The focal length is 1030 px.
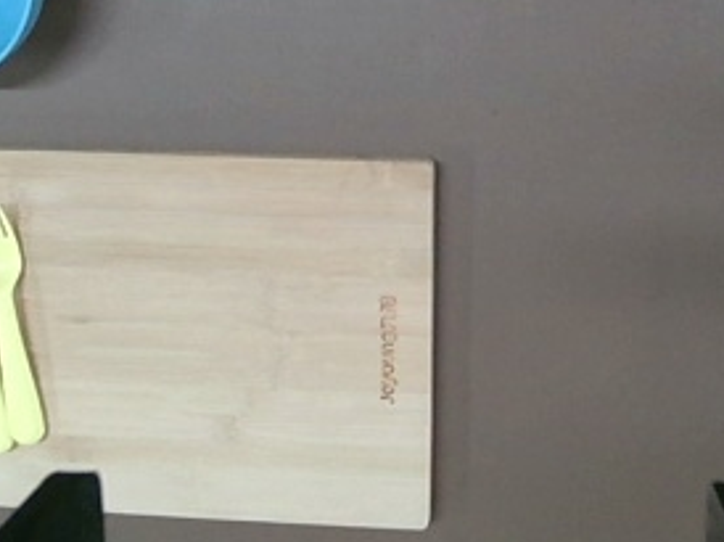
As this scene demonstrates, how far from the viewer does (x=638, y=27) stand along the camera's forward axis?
0.583 meters

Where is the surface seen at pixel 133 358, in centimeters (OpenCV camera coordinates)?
(-14.3, 5.3, 67.9)

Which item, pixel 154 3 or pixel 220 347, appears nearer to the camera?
pixel 154 3

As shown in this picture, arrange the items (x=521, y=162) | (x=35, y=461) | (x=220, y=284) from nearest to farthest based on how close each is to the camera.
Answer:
(x=521, y=162) → (x=220, y=284) → (x=35, y=461)

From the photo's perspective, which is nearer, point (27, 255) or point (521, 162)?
point (521, 162)

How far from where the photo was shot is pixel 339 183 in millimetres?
626

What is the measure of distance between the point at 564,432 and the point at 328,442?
0.150 meters

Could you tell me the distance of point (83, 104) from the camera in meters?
0.649

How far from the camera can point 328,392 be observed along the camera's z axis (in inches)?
26.17

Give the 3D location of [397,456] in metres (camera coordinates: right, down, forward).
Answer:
(0.024, 0.116, 0.669)

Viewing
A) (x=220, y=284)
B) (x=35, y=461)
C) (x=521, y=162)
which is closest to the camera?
(x=521, y=162)

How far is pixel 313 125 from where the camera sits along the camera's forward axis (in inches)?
24.80

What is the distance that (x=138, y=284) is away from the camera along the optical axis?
2.180ft

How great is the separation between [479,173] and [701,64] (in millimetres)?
148

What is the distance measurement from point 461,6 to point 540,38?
0.051 meters

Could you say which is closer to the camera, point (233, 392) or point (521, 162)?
point (521, 162)

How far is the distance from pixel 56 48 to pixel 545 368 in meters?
0.363

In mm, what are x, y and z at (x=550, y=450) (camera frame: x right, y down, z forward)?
(122, 114, 664)

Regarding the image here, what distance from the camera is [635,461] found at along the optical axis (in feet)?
2.155

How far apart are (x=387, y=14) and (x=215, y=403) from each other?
0.269m

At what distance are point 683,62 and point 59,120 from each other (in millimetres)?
386

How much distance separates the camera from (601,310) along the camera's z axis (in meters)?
0.634

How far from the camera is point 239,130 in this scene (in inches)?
25.12
